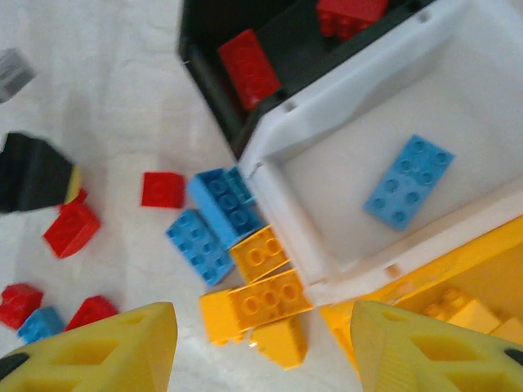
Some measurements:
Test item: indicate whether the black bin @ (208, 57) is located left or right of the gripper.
left
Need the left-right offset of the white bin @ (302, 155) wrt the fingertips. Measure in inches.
1.4 inches right
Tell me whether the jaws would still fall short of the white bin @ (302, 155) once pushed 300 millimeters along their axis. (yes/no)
no
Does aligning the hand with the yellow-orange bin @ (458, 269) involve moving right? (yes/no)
yes
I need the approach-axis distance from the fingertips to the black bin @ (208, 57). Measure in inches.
8.8 inches
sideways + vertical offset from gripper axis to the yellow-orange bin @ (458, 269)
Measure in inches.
3.9 inches right, then 1.2 inches down
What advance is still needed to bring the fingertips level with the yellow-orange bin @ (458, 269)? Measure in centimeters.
6.0 centimeters
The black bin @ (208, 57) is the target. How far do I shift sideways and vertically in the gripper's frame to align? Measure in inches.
1.7 inches left, then 2.3 inches up
